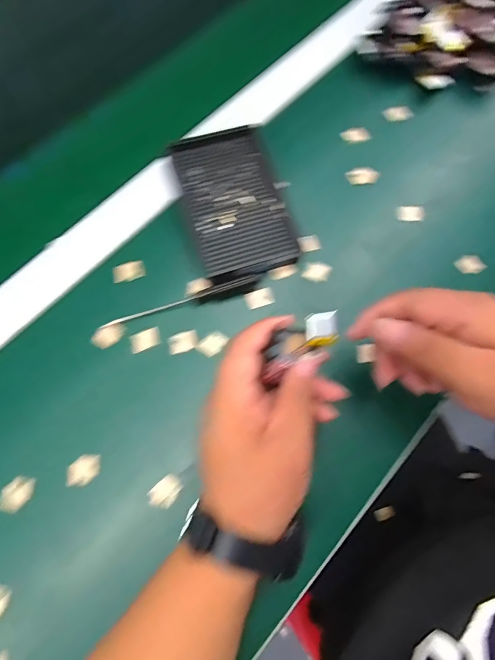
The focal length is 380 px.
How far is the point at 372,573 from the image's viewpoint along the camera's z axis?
0.418 m

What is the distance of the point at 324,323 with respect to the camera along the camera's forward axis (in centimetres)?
25.0

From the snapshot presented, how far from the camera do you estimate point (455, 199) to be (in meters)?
0.419

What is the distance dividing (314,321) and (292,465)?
9.2 cm

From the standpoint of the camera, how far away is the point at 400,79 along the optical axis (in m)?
0.396

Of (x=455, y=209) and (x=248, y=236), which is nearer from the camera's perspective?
(x=248, y=236)

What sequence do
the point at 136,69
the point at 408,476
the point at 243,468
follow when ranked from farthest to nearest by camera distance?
the point at 136,69 → the point at 408,476 → the point at 243,468

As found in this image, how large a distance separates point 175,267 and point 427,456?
0.399 metres

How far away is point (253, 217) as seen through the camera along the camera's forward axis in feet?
1.107

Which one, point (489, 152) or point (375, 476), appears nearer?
point (375, 476)

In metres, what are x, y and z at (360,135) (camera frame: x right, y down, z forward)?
(0.116, -0.199, 0.388)

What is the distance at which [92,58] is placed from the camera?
75.6cm

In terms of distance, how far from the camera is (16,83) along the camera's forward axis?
29.04 inches

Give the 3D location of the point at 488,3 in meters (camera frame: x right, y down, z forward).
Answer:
(0.260, -0.353, 0.409)

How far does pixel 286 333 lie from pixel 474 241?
0.290 m

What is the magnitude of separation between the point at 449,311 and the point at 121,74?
2.755 feet

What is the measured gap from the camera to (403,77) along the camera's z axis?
39.6 centimetres

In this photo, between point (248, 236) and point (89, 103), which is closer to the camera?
point (248, 236)

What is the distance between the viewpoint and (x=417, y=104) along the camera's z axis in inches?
15.73

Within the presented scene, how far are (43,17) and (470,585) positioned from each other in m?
1.076

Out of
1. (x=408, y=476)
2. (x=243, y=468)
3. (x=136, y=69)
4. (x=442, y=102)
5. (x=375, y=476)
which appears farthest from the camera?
(x=136, y=69)

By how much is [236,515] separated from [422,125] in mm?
427

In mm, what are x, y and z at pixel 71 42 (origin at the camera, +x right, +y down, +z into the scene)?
(-341, -556, 731)
